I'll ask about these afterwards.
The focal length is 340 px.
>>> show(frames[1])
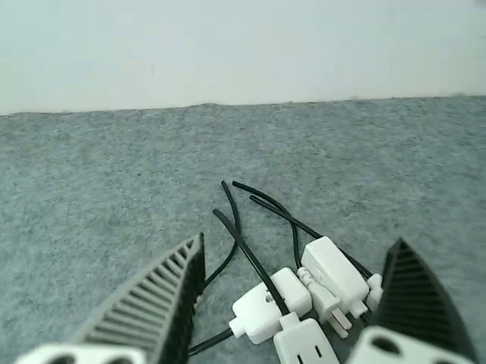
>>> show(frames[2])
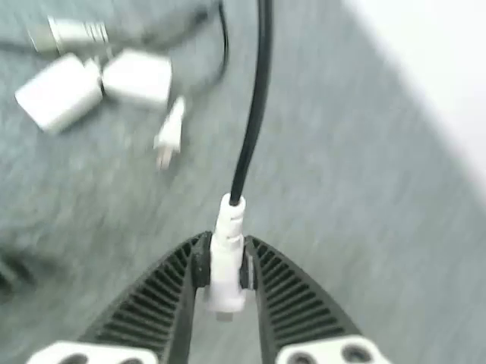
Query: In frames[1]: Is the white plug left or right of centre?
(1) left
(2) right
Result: 2
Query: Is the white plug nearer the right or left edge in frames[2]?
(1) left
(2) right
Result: 1
